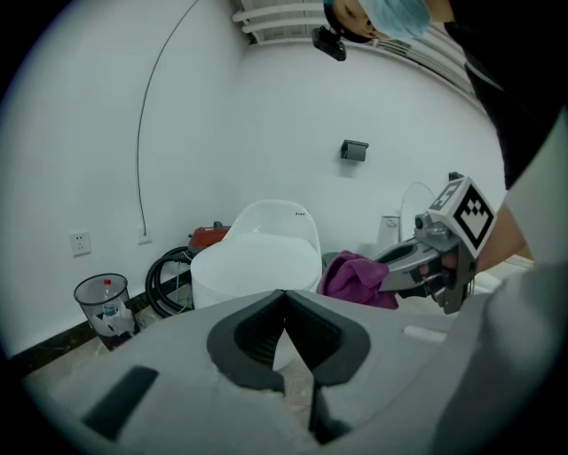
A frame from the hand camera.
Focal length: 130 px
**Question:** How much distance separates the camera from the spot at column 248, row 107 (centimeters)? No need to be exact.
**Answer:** Its depth is about 96 cm.

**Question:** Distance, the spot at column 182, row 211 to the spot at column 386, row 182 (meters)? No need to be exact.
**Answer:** 1.46 m or so.

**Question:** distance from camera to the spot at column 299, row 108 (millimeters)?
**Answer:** Its depth is about 900 mm.

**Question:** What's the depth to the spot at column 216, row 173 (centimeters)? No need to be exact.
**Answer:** Approximately 106 cm.

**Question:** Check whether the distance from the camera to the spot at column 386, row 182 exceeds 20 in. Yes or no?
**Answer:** Yes

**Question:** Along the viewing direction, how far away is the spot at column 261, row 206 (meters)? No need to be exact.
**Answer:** Estimated at 0.68 m.

